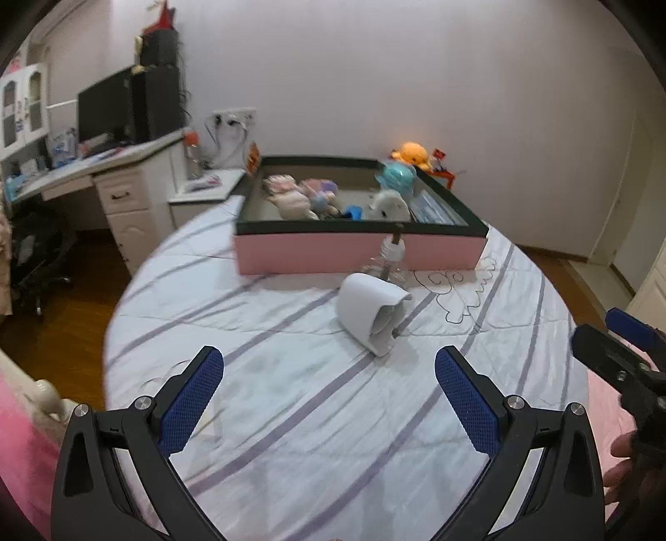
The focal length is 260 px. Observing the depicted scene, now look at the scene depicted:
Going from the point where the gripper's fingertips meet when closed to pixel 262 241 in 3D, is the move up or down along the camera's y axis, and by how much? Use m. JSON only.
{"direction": "up", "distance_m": 0.064}

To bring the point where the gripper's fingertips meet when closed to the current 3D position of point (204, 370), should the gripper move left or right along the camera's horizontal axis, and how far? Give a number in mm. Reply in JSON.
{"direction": "left", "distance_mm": 48}

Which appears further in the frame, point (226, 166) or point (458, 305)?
point (226, 166)

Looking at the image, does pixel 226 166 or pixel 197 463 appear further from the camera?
pixel 226 166

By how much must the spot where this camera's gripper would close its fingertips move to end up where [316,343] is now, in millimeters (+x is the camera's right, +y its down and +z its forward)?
(-7, 19, 63)

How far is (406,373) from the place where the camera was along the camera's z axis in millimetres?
177

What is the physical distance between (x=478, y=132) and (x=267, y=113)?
1.215 metres

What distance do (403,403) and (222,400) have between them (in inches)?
4.92

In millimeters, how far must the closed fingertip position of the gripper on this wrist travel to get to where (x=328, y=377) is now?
56

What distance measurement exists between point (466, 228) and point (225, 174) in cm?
127.6

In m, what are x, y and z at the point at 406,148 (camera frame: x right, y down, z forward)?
(0.394, -0.614, 1.108)

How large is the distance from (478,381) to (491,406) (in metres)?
0.014

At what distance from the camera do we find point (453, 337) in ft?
0.670

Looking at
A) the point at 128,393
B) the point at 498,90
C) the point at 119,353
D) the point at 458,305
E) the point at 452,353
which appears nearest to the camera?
the point at 452,353

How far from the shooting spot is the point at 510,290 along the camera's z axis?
256mm

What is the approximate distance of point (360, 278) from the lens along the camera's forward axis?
0.193m

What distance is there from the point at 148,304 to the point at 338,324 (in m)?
0.181

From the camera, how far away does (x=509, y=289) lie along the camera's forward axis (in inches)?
10.16

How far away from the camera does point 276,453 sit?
0.411 feet

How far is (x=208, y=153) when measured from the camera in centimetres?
120.9

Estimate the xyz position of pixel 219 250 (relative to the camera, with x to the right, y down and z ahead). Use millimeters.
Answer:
(-122, -27, 275)

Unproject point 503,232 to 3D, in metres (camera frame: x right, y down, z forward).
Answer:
(1.361, -0.321, 1.615)

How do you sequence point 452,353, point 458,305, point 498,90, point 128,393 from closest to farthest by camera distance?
point 452,353, point 128,393, point 458,305, point 498,90

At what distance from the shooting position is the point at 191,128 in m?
1.088

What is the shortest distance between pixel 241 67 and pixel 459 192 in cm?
146.9

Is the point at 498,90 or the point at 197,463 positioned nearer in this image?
the point at 197,463

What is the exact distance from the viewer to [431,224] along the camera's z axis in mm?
239
